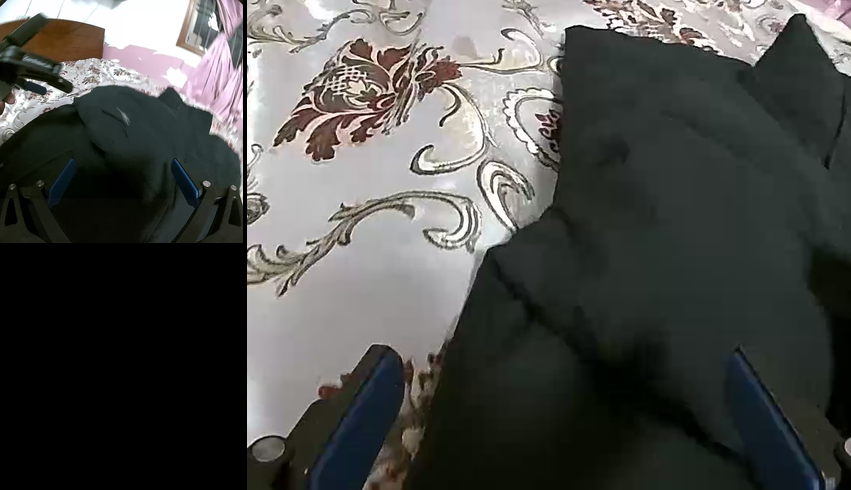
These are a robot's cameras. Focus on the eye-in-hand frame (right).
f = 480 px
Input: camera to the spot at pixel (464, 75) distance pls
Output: 27.0 centimeters
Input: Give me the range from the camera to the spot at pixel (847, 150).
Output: 34.3 centimeters
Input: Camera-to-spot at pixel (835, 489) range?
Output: 6.2 centimeters
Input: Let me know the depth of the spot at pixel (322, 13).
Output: 41.4 centimeters
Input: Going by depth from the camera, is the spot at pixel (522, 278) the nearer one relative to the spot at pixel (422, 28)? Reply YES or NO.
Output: YES
